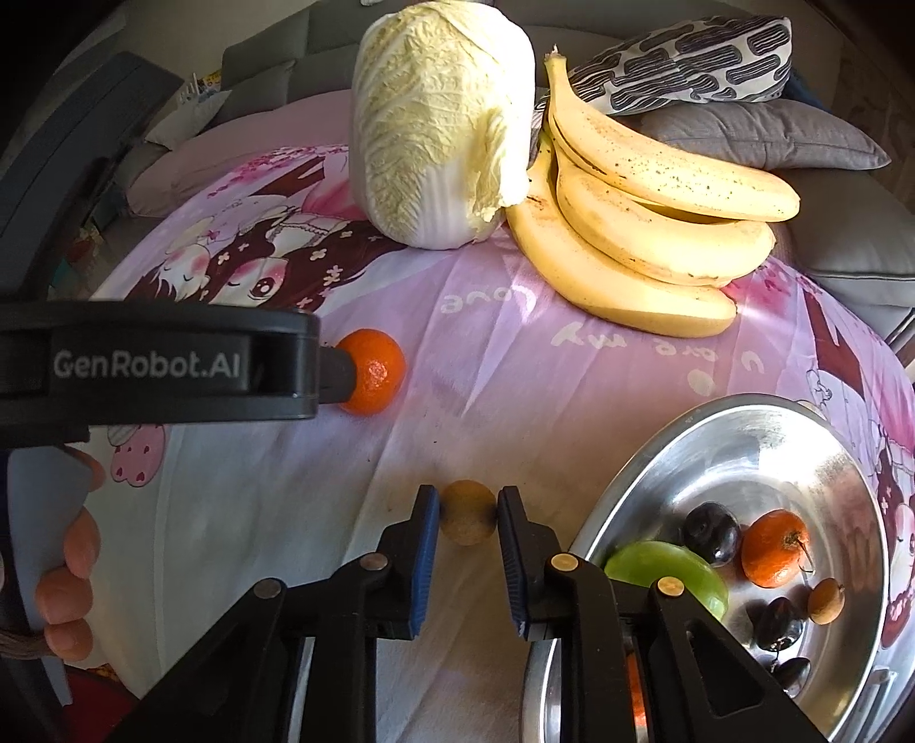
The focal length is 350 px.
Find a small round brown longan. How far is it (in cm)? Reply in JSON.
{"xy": [468, 504], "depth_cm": 12.7}
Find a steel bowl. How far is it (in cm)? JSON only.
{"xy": [754, 455], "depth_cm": 13.5}
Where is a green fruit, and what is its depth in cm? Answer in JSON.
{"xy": [640, 563], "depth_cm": 10.8}
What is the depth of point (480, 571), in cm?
13.2
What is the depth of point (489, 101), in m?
0.12
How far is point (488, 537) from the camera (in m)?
0.13
